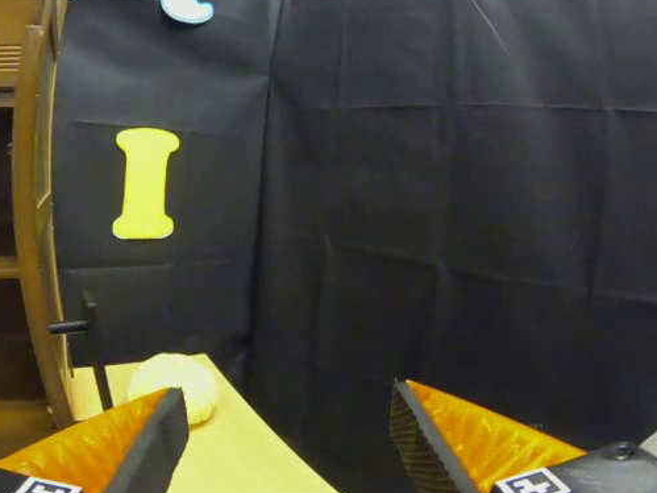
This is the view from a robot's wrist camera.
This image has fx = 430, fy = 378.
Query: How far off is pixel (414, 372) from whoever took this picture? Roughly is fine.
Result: 82 cm
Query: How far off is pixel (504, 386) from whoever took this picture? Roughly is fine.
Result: 68 cm
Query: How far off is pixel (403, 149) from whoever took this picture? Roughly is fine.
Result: 83 cm
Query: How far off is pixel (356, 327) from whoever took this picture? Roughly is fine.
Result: 93 cm
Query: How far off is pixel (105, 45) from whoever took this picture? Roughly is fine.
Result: 75 cm
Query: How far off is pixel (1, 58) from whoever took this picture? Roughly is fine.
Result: 29 cm
